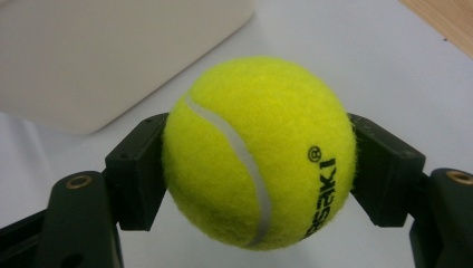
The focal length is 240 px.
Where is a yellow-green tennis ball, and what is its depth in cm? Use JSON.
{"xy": [258, 147], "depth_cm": 6.7}
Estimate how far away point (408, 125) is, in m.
0.225
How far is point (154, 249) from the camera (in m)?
0.216
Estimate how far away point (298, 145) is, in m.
0.068
